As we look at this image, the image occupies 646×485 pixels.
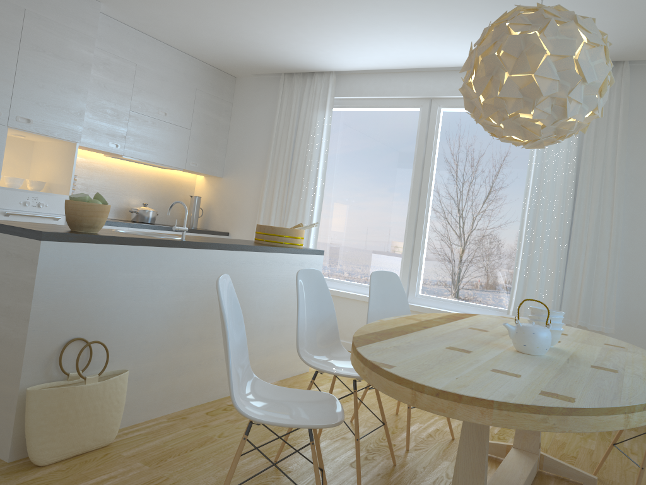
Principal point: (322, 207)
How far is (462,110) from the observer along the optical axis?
16.8 feet

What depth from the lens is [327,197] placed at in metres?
5.72

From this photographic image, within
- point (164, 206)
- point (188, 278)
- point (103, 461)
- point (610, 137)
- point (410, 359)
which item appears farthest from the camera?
point (164, 206)

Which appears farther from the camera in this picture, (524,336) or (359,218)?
(359,218)

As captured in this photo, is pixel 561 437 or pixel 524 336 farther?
pixel 561 437

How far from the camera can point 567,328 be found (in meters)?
3.18

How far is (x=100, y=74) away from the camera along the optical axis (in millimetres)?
4806

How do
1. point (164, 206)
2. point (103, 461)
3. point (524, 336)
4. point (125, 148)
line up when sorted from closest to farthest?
point (524, 336) < point (103, 461) < point (125, 148) < point (164, 206)

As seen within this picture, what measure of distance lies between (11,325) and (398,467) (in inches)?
74.5

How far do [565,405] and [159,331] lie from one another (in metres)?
2.10

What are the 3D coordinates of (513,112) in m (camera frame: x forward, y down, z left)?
(2.35, -0.40, -0.80)

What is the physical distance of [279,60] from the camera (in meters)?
5.50

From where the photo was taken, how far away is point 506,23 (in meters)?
2.35

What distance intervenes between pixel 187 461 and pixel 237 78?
183 inches

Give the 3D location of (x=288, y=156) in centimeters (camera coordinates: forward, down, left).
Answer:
(581, -52, 36)

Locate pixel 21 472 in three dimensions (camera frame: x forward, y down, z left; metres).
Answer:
(2.21, 1.05, 1.19)

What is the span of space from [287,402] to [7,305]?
4.22ft

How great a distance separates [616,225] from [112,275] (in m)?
3.62

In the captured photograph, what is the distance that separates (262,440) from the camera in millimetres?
2855

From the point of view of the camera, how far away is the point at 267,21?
4458 millimetres

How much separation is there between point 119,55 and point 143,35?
1.16ft

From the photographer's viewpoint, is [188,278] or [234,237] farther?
[234,237]

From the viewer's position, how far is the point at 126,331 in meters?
2.75
